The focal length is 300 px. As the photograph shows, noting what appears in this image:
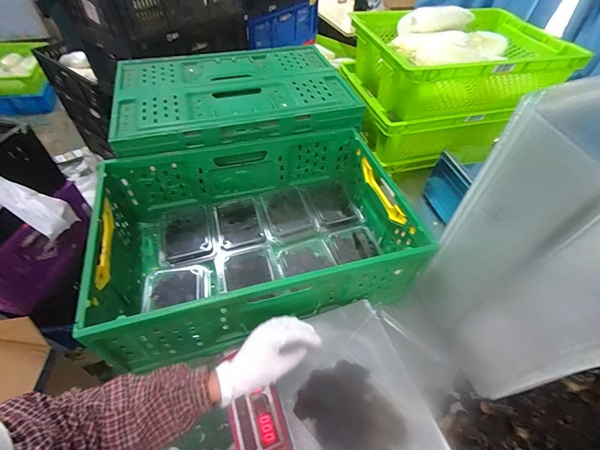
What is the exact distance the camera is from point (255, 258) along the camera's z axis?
2.299ft

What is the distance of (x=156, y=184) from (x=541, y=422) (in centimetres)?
91.9

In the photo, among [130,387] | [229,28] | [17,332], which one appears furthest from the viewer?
[229,28]

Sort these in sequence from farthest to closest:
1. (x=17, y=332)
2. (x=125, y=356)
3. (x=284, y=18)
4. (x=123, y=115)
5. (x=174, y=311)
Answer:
(x=284, y=18) → (x=17, y=332) → (x=123, y=115) → (x=125, y=356) → (x=174, y=311)

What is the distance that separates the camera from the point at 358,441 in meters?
0.45

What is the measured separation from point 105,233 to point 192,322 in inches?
9.77

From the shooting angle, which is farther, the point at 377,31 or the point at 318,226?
the point at 377,31

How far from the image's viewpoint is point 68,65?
137.6cm

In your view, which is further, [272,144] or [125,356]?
[272,144]

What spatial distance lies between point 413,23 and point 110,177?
3.187 ft

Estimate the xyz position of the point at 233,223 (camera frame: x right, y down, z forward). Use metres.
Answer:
(-0.202, -0.004, 0.926)

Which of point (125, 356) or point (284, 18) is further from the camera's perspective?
point (284, 18)

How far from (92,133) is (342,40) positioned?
6.238 feet

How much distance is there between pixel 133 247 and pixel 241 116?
1.337 feet

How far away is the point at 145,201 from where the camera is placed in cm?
75.7

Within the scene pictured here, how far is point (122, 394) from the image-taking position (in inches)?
14.69

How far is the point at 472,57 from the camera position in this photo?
85.1cm

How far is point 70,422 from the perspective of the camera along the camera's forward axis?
13.21 inches

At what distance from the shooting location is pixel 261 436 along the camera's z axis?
0.49 m

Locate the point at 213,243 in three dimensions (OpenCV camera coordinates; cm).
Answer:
(-20.4, 4.5, 71.9)

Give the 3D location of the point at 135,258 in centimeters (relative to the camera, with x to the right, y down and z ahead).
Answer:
(-39.5, 8.0, 73.0)

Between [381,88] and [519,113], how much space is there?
2.001ft

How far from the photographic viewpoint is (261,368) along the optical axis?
40.4cm
